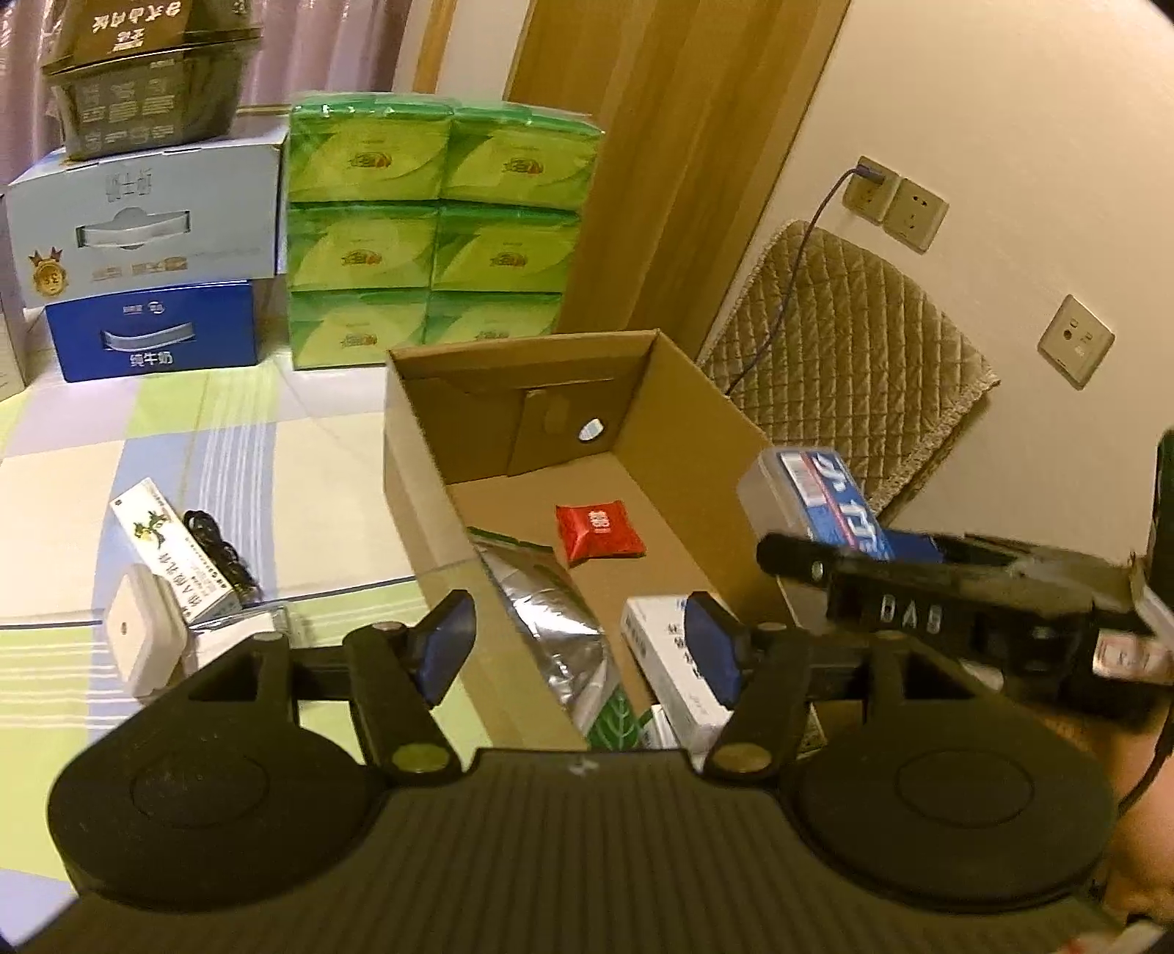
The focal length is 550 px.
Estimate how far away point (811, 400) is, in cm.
76.0
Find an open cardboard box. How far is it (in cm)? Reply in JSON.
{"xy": [419, 470], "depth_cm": 27.8}
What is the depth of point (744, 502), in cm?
24.9
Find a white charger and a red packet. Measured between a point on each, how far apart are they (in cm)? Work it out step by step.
White charger: pixel (140, 639), depth ≈ 21.1 cm
Red packet: pixel (599, 530), depth ≈ 39.8 cm
Gap in the image plane ≈ 25.3 cm
Depth gap = 39.8 - 21.1 = 18.7 cm
Straight-line distance = √(gap in the image plane² + depth gap²) = √(25.3² + 18.7²) = 31.5 cm
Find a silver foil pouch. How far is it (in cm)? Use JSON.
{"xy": [547, 610], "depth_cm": 30.8}
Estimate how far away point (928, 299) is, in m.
0.597
